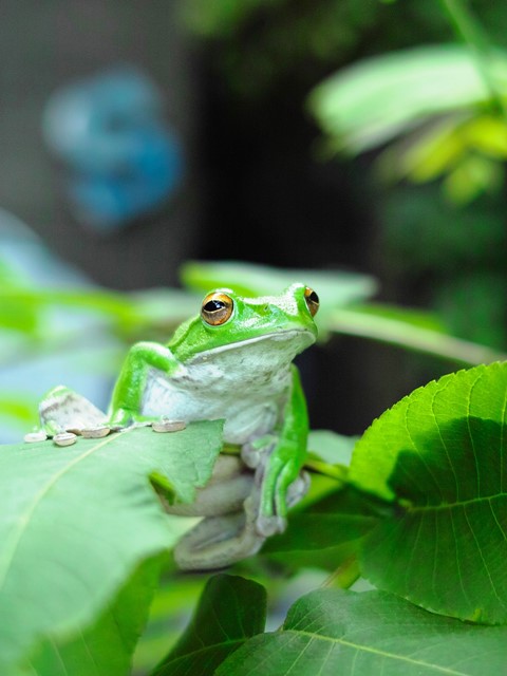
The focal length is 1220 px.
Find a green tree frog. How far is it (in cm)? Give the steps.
Position in the image: (238, 395)
Edge pixels: (227, 289), (231, 560)
Size in pixels = √((231 - 227)² + (560 - 289)²) = 271 px
Real size ≈ 5.3 cm
Depth = focal length × real size / size in pixels = 1220 × 5.3 / 271 = 23.9 cm
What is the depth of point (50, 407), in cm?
23.2
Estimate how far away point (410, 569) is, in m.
0.204
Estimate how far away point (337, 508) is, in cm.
22.9
